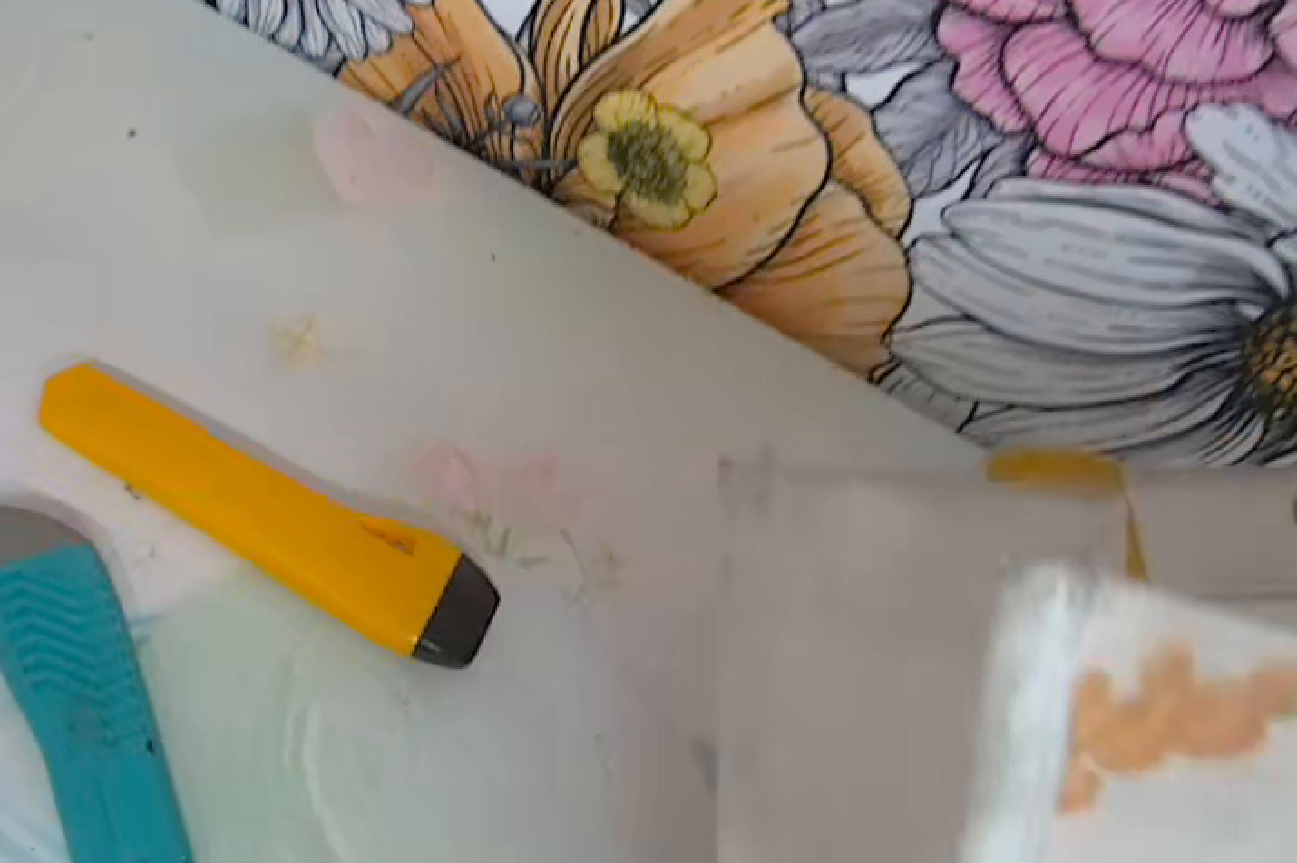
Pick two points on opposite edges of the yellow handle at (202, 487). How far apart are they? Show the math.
Physical size: about 13.1 cm
Edges: (40, 406), (436, 604)
Size in pixels = sqrt((436 - 40)^2 + (604 - 406)^2) = 443 px
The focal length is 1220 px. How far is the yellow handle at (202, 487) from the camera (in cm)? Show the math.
Depth = focal length * physical size / size in pixels = 1220 * 13.1 / 443 = 36.1 cm
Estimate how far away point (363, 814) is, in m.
0.343
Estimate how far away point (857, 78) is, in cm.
43.7
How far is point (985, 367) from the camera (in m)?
0.508
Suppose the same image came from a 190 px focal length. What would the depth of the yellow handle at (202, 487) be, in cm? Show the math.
Depth = focal length * physical size / size in pixels = 190 * 13.1 / 443 = 5.6 cm
